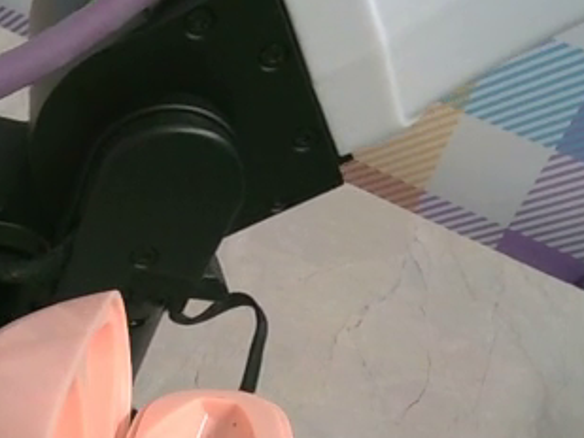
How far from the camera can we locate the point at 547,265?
2.492ft

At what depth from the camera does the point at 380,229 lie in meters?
0.659

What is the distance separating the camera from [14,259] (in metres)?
0.176

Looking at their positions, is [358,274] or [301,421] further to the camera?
[358,274]

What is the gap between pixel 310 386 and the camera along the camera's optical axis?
0.478 m

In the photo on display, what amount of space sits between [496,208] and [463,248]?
0.325 feet

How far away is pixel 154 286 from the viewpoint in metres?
0.171

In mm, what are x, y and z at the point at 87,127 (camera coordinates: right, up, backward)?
(-43, 19, -153)

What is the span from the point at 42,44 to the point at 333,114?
0.065m

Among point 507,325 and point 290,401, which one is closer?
point 290,401

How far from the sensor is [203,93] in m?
0.156

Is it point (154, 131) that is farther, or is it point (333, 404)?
point (333, 404)

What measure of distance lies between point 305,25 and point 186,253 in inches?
2.14

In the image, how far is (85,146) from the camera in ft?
0.510

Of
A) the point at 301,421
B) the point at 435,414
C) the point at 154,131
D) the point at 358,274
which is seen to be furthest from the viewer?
the point at 358,274

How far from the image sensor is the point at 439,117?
2.408ft

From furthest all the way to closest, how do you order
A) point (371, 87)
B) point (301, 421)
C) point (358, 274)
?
1. point (358, 274)
2. point (301, 421)
3. point (371, 87)

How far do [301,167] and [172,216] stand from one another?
0.034m

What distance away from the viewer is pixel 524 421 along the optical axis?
1.688 ft

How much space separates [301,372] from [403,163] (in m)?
0.335

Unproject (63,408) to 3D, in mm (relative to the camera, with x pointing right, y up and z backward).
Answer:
(-22, -18, -67)

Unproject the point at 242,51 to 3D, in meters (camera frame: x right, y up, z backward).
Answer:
(-0.010, 0.033, -0.153)

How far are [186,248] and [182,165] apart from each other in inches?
0.88
